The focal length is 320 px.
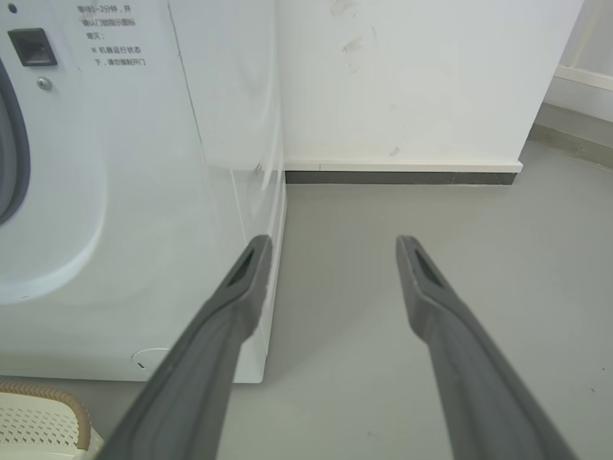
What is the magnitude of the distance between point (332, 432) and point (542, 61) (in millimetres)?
906

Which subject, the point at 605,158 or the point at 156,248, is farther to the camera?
the point at 605,158

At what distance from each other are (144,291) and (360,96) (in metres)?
0.67

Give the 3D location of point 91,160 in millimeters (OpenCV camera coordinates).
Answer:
(-167, -54, 251)

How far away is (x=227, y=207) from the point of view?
286 millimetres

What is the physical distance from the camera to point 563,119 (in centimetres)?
115.1

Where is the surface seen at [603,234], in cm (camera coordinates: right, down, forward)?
(76.8, 1.1, 74.4)

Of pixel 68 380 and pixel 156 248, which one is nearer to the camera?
pixel 156 248

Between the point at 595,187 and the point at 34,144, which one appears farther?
the point at 595,187

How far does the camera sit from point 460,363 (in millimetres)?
67

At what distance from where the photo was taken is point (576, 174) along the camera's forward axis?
0.95 m

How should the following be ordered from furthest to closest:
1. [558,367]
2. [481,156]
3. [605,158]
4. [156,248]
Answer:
[605,158] → [481,156] → [558,367] → [156,248]

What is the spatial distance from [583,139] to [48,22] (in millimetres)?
1429

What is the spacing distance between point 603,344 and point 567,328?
6.2 centimetres

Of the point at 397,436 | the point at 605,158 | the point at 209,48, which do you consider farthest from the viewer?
the point at 605,158

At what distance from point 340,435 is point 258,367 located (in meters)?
0.15

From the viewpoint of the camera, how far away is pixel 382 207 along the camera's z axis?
0.85 m

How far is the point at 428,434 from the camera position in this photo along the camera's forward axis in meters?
0.44

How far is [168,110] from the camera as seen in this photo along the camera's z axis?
205 mm

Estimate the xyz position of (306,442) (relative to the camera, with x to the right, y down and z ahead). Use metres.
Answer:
(-0.001, 0.302, 0.445)

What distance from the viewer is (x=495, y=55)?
2.274 ft

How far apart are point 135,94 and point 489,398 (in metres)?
0.23

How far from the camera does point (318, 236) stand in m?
0.77
